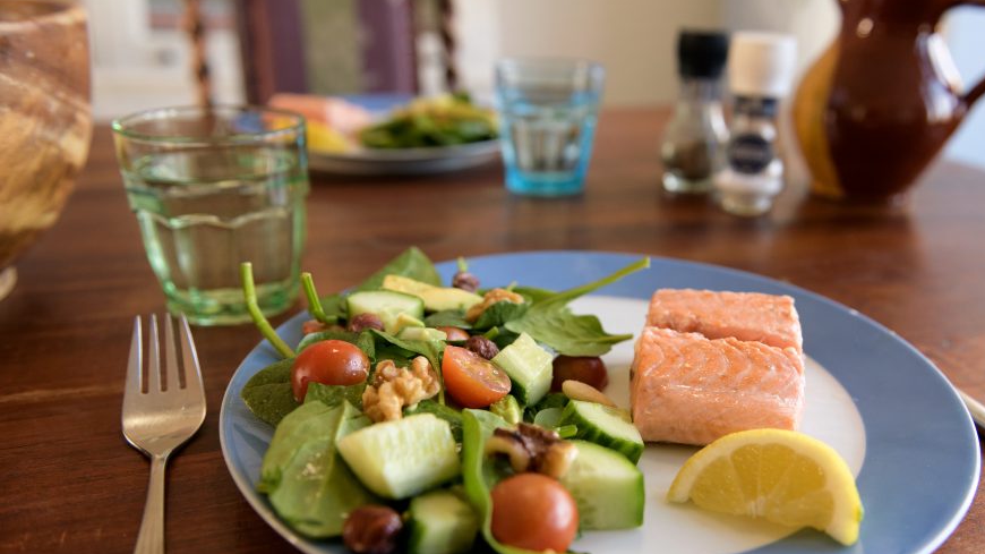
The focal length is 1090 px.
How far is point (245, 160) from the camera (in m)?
0.582
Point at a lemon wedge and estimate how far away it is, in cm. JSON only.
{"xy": [774, 483], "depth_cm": 43.4}
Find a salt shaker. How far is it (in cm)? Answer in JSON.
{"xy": [755, 121], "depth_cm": 76.3}
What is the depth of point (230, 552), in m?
0.423
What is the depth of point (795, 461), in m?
0.436
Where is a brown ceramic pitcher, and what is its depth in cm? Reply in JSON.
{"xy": [888, 79], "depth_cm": 76.1}
